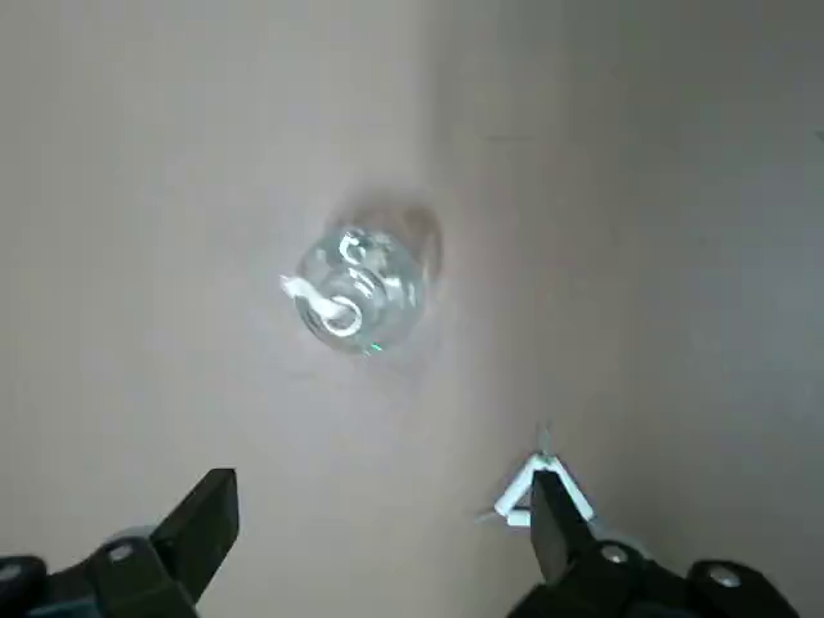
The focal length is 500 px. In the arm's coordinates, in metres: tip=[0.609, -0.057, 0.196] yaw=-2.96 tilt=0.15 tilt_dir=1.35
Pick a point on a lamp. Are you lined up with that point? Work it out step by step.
Lamp: at (358, 290)
Where the gripper would land: (424, 313)
Offset right in the picture ≈ -0.033 m
Offset up in the picture ≈ 0.029 m
Picture right, in the arm's axes = (cos(yaw), sin(yaw)) = (cos(-2.96), sin(-2.96)) = (-0.984, -0.181)
Picture up, in the arm's axes = (-sin(yaw), cos(yaw)) = (0.181, -0.984)
Move = offset right * picture right + offset up * picture up = -0.033 * (-0.984, -0.181) + 0.029 * (0.181, -0.984) = (0.038, -0.023) m
New position = tip + move = (0.609, -0.057) + (0.038, -0.023) = (0.647, -0.080) m
Distance to move = sqrt(0.038^2 + (-0.023)^2) = 0.044 m
Lined up (within 0.02 m)? 0.044 >= 0.02, so no
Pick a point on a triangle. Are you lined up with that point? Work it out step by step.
Triangle: at (515, 489)
Where the gripper would land: (424, 313)
Offset right in the picture ≈ 0.069 m
Offset up in the picture ≈ -0.141 m
Picture right, in the arm's axes = (cos(yaw), sin(yaw)) = (cos(-2.96), sin(-2.96)) = (-0.984, -0.181)
Picture up, in the arm's axes = (-sin(yaw), cos(yaw)) = (0.181, -0.984)
Move = offset right * picture right + offset up * picture up = 0.069 * (-0.984, -0.181) + (-0.141) * (0.181, -0.984) = (-0.093, 0.126) m
New position = tip + move = (0.609, -0.057) + (-0.093, 0.126) = (0.516, 0.069) m
Distance to move = sqrt((-0.093)^2 + 0.126^2) = 0.157 m
Lined up (within 0.02 m)? 0.157 >= 0.02, so no
